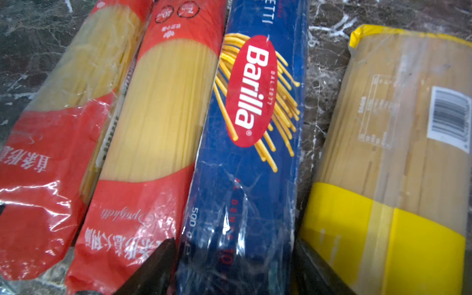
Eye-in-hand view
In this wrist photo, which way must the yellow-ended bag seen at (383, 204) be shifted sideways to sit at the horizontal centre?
left
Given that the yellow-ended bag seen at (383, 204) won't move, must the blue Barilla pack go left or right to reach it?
right
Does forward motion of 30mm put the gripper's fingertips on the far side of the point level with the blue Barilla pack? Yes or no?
yes
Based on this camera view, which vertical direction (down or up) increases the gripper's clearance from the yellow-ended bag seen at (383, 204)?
down
